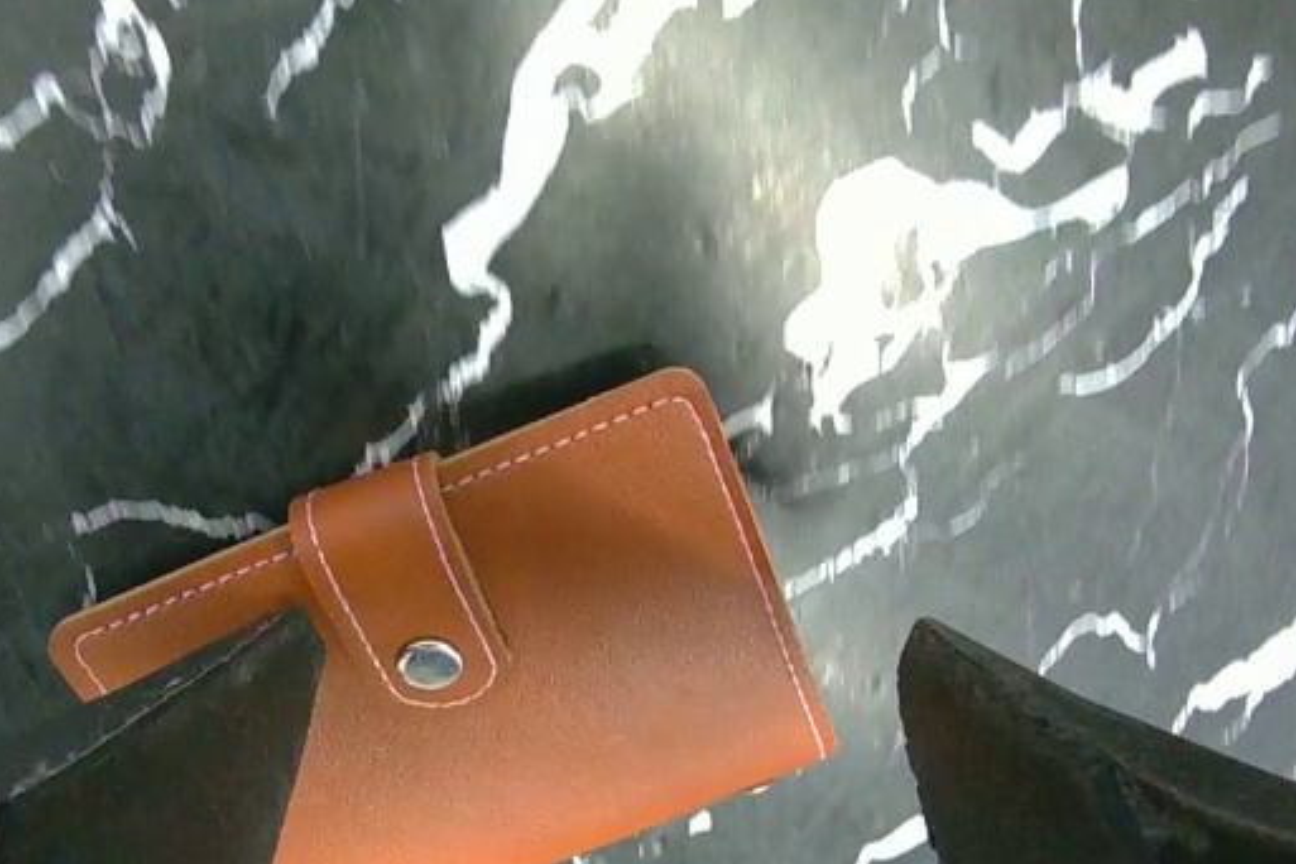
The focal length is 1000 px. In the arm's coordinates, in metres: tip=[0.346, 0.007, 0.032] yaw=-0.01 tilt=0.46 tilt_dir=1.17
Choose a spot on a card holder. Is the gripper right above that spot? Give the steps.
Card holder: at (559, 658)
Where the gripper would land: (600, 633)
Error right in the picture ≈ -0.006 m
Error up in the picture ≈ -0.004 m
Picture right, in the arm's axes = (cos(yaw), sin(yaw)) = (cos(-0.01), sin(-0.01)) = (1.000, -0.010)
Picture up, in the arm's axes = (-sin(yaw), cos(yaw)) = (0.010, 1.000)
Move = error right · picture right + error up · picture up = -0.006 · (1.000, -0.010) + (-0.004) · (0.010, 1.000) = (-0.006, -0.004) m
Target = tip + move = (0.346, 0.007) + (-0.006, -0.004) = (0.340, 0.003) m
Length of the move = √((-0.006)² + (-0.004)²) = 0.007 m
Lined up (within 0.02 m)? 0.007 < 0.02, so yes
